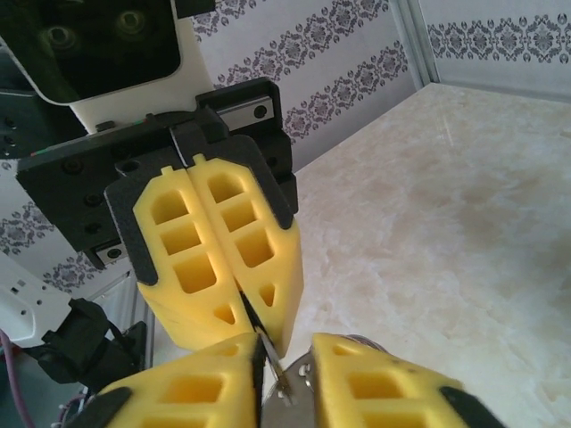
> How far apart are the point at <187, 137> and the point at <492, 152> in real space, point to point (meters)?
That's roughly 0.498 meters.
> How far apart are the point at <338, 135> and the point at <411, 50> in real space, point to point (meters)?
That's roughly 0.235 meters.
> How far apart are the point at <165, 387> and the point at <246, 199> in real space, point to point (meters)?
That's roughly 0.062 meters.
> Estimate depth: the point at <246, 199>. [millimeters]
113 millimeters.
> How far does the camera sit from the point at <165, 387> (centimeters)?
Looks like 6.4 centimeters.
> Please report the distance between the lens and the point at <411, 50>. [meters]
0.751 meters or so.
